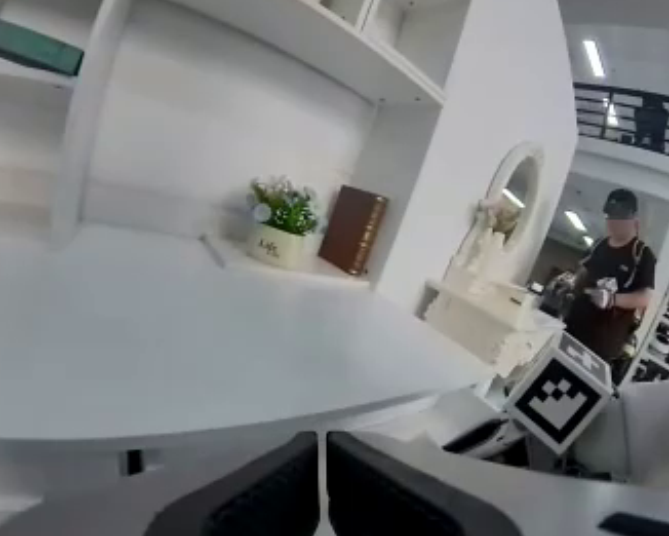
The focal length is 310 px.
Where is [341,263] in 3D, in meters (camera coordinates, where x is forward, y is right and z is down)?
(0.848, 0.020, -0.011)

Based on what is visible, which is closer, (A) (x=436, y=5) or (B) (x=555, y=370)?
(B) (x=555, y=370)

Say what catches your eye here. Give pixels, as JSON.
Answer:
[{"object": "person", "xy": [616, 268]}]

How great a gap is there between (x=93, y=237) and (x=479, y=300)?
1.339 metres

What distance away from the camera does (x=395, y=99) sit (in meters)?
0.765

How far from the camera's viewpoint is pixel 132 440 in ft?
0.584

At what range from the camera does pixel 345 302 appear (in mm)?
635

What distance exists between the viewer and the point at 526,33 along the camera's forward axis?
3.768 feet

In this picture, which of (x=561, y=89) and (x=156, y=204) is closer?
(x=156, y=204)

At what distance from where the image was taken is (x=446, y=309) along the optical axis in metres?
1.310

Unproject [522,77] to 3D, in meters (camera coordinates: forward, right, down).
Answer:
(1.236, 0.897, -0.916)

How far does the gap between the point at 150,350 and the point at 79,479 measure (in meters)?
0.140

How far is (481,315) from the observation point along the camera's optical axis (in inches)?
46.63

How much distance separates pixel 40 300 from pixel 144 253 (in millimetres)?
252

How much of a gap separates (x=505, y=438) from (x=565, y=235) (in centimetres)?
435.3

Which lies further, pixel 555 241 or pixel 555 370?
pixel 555 241

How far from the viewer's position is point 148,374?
24.5cm

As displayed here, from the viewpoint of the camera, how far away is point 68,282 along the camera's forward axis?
0.321 meters
